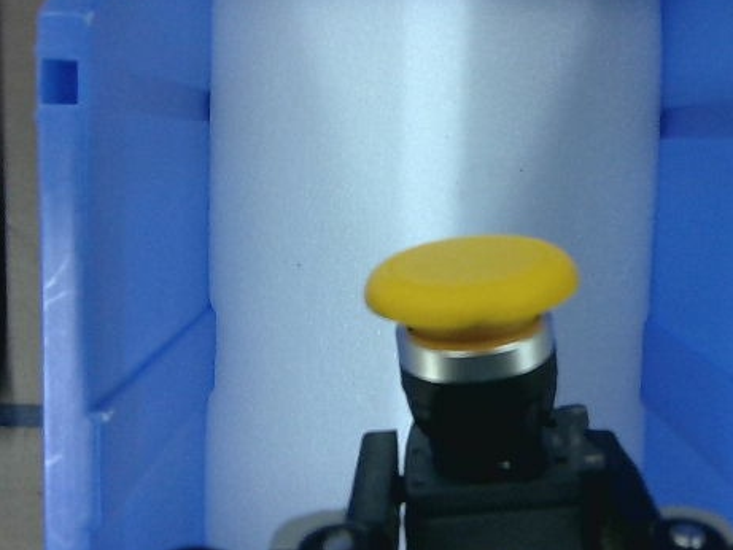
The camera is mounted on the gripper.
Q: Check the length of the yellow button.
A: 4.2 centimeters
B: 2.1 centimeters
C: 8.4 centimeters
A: A
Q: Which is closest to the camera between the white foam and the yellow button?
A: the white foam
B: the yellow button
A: B
